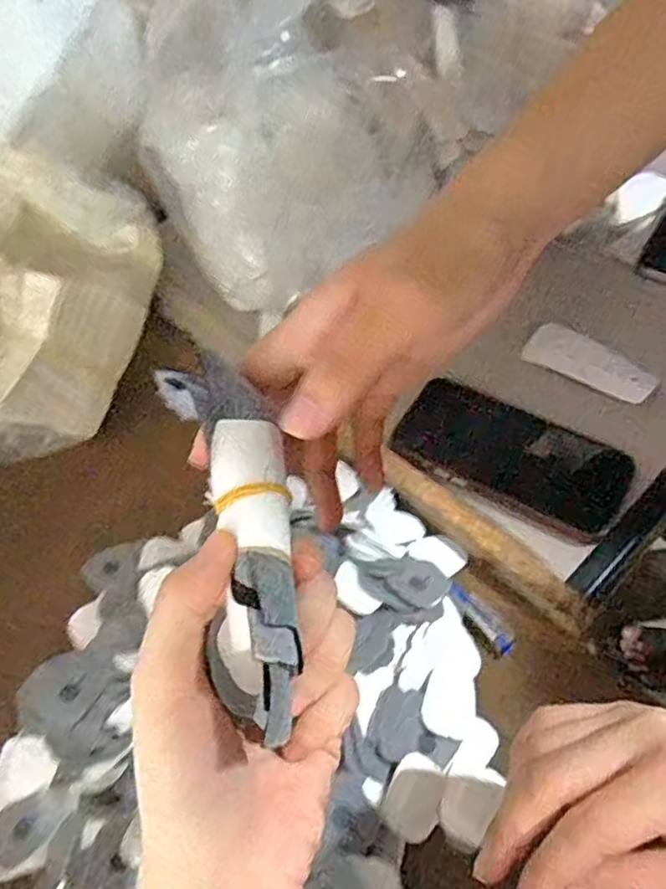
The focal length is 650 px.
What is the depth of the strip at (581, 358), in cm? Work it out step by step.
Opposite edges: (529, 337), (654, 390)
Physical span parallel to the image plane ≈ 11.2 cm
Span in pixels = √((654 − 529)² + (390 − 337)²) = 136 px
Distance = focal length × physical span ÷ span in pixels = 650 × 11.2 ÷ 136 = 53.5 cm
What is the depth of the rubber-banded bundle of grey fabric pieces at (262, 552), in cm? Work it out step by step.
Opposite edges: (207, 354), (283, 744)
Physical span parallel to the image plane ≈ 14.2 cm
Span in pixels = √((283 − 207)² + (744 − 354)²) = 397 px
Distance = focal length × physical span ÷ span in pixels = 650 × 14.2 ÷ 397 = 23.2 cm
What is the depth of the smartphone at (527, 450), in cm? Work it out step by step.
Opposite edges: (404, 412), (623, 507)
Physical span parallel to the image plane ≈ 17.2 cm
Span in pixels = √((623 − 404)² + (507 − 412)²) = 239 px
Distance = focal length × physical span ÷ span in pixels = 650 × 17.2 ÷ 239 = 46.8 cm
